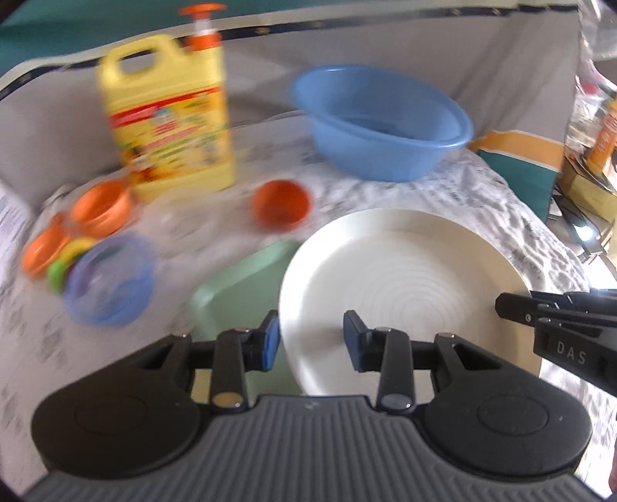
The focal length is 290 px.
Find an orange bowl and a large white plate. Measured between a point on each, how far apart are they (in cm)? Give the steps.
Orange bowl: at (282, 206), depth ≈ 33.8 cm
Large white plate: at (401, 278), depth ≈ 19.1 cm
Difference in the image plane ≈ 11.9 cm
Depth difference = 33.8 − 19.1 = 14.7 cm
Total distance = √(difference in the image plane² + depth difference²) = √(11.9² + 14.7²) = 18.9 cm
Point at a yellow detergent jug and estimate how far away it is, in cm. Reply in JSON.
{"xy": [170, 116], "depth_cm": 28.3}
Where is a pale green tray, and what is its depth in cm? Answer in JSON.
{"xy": [247, 285], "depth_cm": 28.2}
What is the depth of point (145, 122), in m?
0.28
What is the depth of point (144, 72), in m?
0.24
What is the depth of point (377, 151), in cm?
32.9
